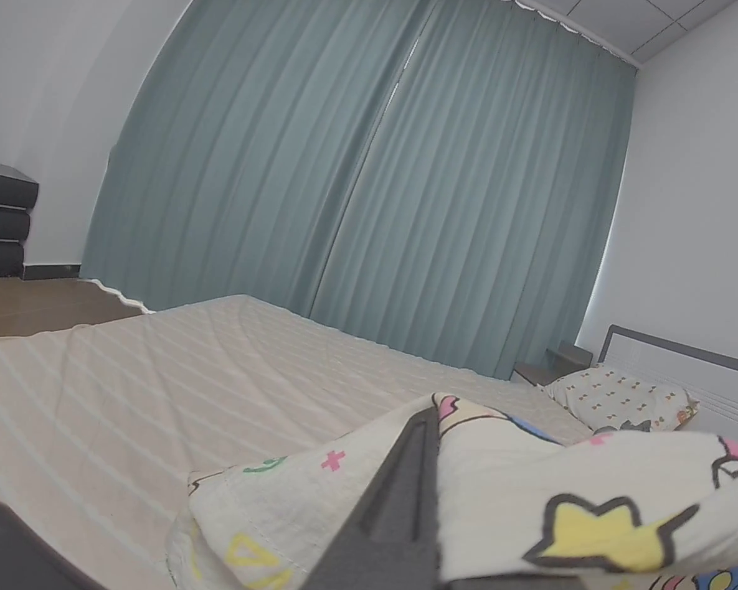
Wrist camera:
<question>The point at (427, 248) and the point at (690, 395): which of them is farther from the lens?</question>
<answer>The point at (427, 248) is deeper.</answer>
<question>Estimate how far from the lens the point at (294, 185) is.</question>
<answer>About 1.79 m.</answer>
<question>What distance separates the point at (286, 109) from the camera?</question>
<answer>The camera is 1.74 m from the point at (286, 109).</answer>
